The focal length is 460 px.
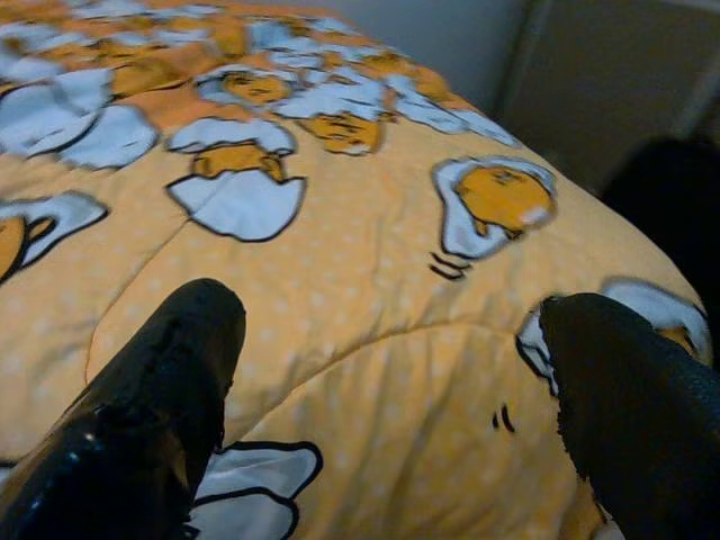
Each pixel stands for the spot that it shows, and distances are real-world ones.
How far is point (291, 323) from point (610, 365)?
0.27 meters

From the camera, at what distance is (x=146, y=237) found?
1.203ft

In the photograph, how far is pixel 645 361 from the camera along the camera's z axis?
0.231 feet

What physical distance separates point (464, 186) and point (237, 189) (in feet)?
0.79

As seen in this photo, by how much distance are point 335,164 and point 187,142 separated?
16.2 centimetres

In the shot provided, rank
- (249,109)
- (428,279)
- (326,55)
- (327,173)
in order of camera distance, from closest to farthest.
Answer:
1. (428,279)
2. (327,173)
3. (249,109)
4. (326,55)

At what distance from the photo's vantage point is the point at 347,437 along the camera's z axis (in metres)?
0.32

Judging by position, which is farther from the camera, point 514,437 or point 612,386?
point 514,437

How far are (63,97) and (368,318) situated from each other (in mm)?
443

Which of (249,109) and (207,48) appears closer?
(249,109)

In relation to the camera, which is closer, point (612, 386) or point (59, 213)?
point (612, 386)

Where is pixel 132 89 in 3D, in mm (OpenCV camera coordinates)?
(-285, -221, 569)

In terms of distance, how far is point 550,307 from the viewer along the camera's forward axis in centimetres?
10.0

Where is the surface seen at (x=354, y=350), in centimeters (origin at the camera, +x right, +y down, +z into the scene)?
(-0.3, 6.2, 33.5)

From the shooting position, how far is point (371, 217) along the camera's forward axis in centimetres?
43.7

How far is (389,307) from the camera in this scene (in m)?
0.36

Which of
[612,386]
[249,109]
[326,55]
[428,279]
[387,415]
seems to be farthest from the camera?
[326,55]

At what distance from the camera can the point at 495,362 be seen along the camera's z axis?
0.37 metres

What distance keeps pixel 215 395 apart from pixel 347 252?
1.046 feet

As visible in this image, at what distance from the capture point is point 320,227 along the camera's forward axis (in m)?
0.41

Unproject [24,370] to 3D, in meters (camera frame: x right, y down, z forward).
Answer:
(-0.203, 0.063, 0.275)

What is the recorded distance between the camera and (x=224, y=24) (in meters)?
0.96

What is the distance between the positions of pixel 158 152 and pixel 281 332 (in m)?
0.26
